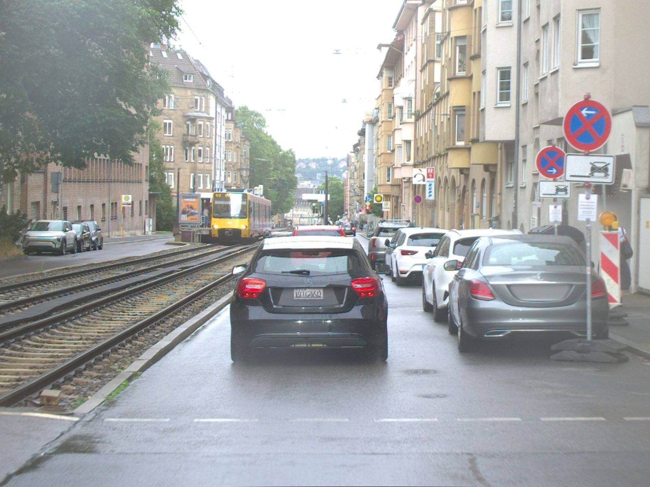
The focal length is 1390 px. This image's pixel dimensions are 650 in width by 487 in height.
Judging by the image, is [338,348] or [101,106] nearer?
[338,348]

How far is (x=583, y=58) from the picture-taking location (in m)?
32.0

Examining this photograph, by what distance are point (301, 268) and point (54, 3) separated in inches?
865

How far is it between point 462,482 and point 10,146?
49716 millimetres

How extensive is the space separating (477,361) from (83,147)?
43.4 meters

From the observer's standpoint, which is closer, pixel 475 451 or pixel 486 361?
pixel 475 451

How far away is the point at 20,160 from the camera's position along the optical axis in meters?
56.9

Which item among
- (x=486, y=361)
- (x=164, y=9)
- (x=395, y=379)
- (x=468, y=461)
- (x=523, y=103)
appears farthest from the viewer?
(x=164, y=9)

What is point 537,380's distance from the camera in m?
14.1

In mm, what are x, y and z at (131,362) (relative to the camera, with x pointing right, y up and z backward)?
(-2293, -1402, -16535)

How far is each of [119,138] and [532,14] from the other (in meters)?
17.1

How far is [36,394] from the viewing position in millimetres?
13027

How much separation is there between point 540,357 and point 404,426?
5850 mm

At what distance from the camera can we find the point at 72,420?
10.9 metres

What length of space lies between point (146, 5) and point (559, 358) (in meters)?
40.2

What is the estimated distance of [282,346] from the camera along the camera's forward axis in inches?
583

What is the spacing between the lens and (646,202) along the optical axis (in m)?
28.9

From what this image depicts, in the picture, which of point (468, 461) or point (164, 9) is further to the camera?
point (164, 9)

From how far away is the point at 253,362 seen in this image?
14935 mm

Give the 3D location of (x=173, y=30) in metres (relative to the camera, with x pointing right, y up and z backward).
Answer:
(-5.92, 8.27, -54.34)

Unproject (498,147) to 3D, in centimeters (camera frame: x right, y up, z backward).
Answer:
(662, 362, -5295)

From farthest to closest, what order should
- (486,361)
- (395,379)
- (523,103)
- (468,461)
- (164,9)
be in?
1. (164,9)
2. (523,103)
3. (486,361)
4. (395,379)
5. (468,461)

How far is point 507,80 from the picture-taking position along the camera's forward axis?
4734 centimetres
